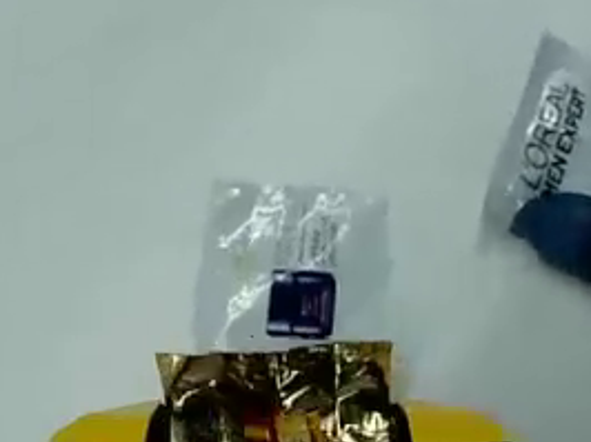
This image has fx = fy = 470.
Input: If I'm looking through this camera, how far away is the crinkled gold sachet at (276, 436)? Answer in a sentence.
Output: The crinkled gold sachet at (276, 436) lies at roughly 12.4 cm from the camera.
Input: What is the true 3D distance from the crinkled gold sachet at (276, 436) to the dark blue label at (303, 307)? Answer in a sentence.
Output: The dark blue label at (303, 307) lies at a distance from the crinkled gold sachet at (276, 436) of about 4.6 cm.
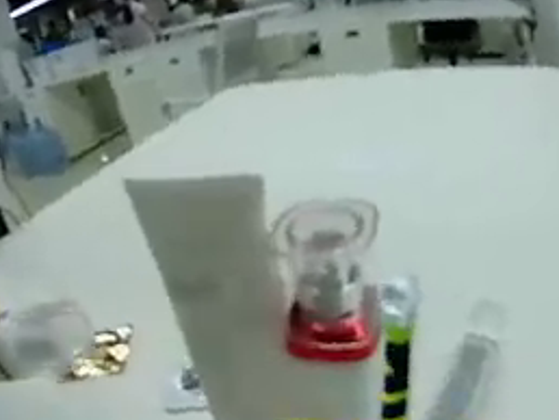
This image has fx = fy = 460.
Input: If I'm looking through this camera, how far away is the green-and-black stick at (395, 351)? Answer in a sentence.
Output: The green-and-black stick at (395, 351) lies at roughly 30.9 cm from the camera.
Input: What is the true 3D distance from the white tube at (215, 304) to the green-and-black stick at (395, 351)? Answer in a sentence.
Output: The green-and-black stick at (395, 351) lies at a distance from the white tube at (215, 304) of about 18.2 cm.
